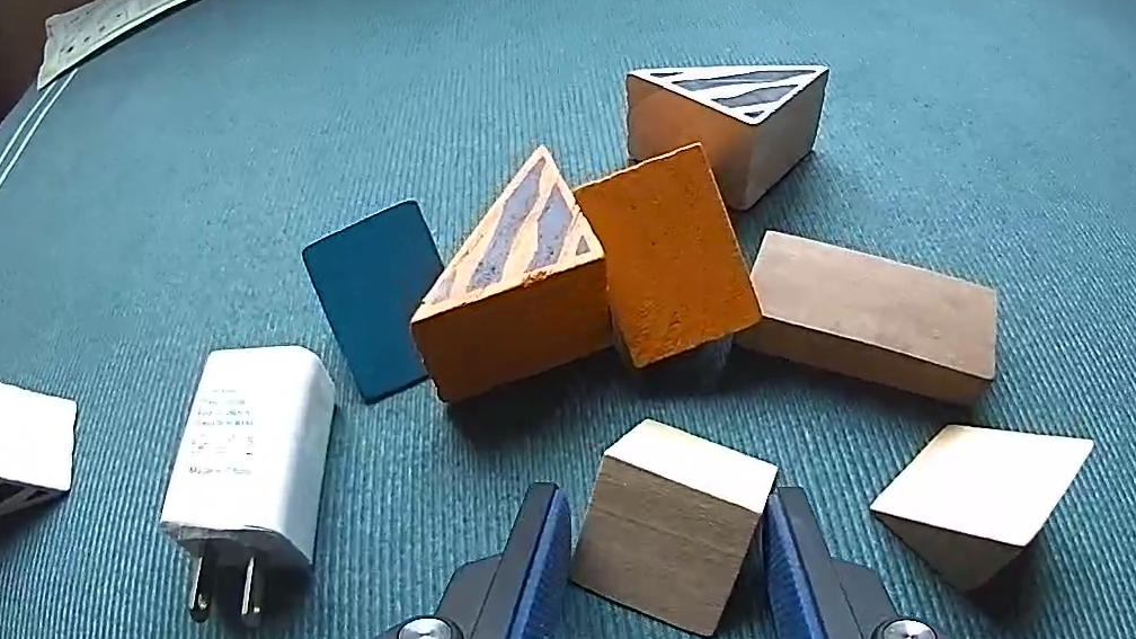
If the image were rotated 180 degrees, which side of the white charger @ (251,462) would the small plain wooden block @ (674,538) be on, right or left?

Left

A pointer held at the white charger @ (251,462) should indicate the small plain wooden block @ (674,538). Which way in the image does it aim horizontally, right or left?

Right

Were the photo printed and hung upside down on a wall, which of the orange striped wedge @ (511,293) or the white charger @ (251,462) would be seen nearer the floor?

The orange striped wedge

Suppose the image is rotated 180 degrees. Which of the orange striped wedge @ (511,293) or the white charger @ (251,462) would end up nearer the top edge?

The white charger

